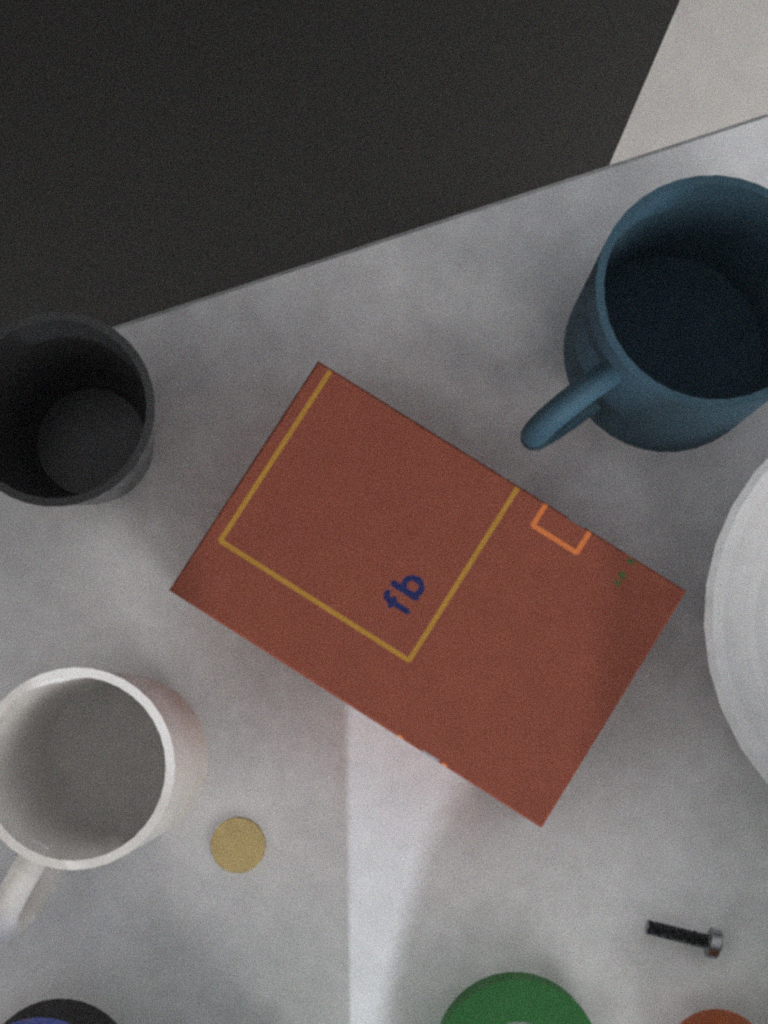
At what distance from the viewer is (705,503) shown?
0.661 m

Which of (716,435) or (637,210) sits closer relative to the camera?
(637,210)

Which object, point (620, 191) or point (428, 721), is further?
point (620, 191)

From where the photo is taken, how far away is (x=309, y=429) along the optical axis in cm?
59.9

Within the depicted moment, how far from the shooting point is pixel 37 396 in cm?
64.3

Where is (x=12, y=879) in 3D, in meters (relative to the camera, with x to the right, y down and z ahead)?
(-0.124, 0.123, 0.549)

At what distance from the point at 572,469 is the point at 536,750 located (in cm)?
12.9

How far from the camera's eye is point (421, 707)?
0.587 m

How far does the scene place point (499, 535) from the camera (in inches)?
23.42

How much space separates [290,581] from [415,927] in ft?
0.498

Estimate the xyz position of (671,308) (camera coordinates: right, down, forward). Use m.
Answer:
(0.116, -0.082, 0.666)

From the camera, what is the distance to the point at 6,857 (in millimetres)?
643

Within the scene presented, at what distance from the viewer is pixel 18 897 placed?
0.549 m

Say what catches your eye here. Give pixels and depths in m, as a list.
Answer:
- bolt [688, 937]: 0.633 m

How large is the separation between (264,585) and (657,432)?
0.160m

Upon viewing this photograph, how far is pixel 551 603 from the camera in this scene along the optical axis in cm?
59.2

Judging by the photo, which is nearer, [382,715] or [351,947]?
[382,715]

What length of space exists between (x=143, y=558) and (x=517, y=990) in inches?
8.70
